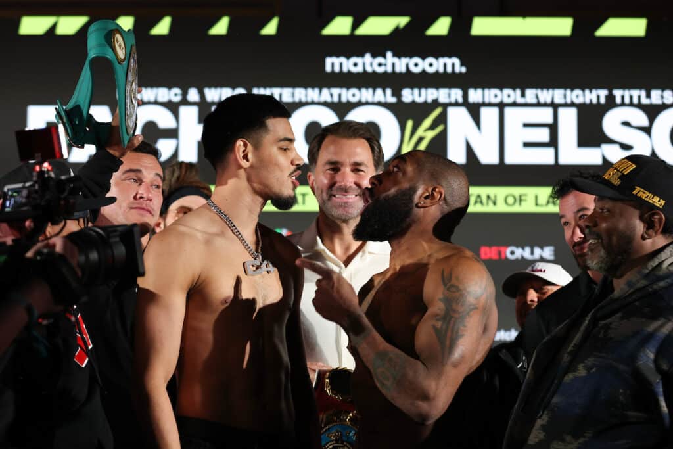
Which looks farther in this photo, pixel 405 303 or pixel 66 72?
pixel 66 72

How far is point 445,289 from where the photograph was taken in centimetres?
217

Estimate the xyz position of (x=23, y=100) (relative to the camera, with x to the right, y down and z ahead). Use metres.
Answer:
(-1.71, -0.68, 4.55)

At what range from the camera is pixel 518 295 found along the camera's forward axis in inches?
155

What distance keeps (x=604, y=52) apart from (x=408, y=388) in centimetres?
314

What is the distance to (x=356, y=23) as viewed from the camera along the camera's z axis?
15.0 feet

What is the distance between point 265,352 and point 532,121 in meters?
2.71

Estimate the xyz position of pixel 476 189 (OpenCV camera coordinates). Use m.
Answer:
(0.77, -0.19, 4.55)

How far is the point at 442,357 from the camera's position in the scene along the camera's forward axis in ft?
6.87

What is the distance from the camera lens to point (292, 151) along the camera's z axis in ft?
8.57

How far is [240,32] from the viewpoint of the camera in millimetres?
4598

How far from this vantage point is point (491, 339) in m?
2.29

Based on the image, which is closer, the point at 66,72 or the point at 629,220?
the point at 629,220

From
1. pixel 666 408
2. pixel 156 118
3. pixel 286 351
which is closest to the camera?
pixel 666 408

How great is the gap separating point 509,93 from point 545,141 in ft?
1.10

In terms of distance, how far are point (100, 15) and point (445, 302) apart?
10.6 ft

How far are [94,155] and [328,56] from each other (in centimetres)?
226

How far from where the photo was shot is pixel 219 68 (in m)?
4.58

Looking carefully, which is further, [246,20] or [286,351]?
[246,20]

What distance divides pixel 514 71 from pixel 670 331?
2.76 m

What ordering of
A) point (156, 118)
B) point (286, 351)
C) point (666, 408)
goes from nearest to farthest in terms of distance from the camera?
point (666, 408) → point (286, 351) → point (156, 118)

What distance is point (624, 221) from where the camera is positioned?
7.64 feet

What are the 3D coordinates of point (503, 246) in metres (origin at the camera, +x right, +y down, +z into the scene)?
(0.90, 0.12, 4.51)
